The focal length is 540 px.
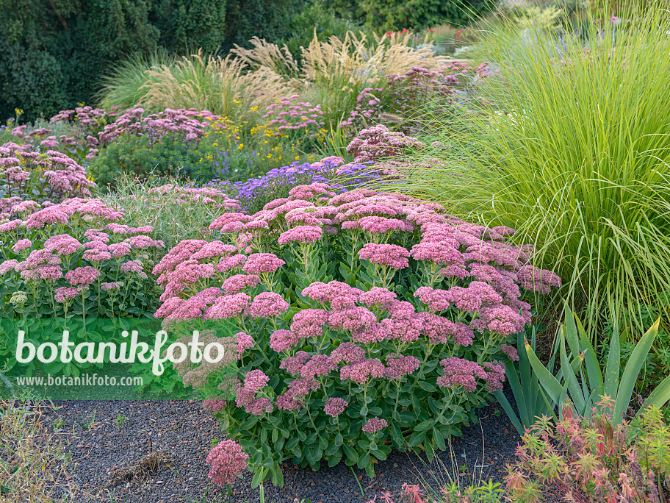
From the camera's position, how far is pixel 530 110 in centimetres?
371

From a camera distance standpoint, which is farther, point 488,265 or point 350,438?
point 488,265

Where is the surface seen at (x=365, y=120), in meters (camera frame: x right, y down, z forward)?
(0.42, -1.83, 7.52)

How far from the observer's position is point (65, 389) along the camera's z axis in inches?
134

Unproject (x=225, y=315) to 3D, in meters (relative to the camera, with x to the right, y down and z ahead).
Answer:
(-0.47, 0.27, 2.28)

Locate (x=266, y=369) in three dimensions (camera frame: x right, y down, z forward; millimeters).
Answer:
(-322, 553, 2513)

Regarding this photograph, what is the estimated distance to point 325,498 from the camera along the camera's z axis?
2482 millimetres

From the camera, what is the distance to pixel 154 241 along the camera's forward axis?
141 inches

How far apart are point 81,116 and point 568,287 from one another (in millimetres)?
8111

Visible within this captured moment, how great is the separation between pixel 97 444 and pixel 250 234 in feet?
4.81

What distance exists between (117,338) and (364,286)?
178 centimetres

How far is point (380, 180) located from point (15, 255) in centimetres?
278

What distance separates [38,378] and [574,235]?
348cm

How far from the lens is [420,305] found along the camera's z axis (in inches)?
104

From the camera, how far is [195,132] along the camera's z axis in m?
6.90

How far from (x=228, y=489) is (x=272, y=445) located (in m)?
0.27

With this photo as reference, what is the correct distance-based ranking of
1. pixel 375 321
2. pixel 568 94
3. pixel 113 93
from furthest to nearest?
pixel 113 93, pixel 568 94, pixel 375 321

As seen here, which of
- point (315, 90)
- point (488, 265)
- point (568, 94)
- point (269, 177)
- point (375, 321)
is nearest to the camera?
point (375, 321)

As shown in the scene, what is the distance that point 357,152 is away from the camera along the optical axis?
581cm

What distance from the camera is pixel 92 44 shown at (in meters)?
13.2

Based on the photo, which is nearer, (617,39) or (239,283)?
(239,283)

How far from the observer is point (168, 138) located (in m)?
6.85

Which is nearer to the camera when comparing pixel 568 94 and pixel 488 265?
pixel 488 265
